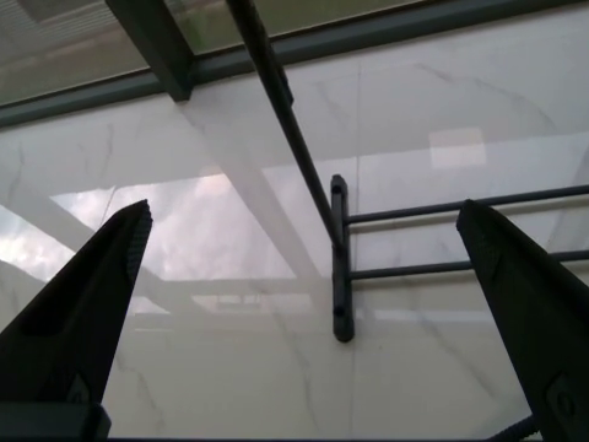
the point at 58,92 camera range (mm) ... 1454
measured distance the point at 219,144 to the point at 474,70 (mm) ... 718
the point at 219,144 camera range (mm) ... 1183
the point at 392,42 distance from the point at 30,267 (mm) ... 1241
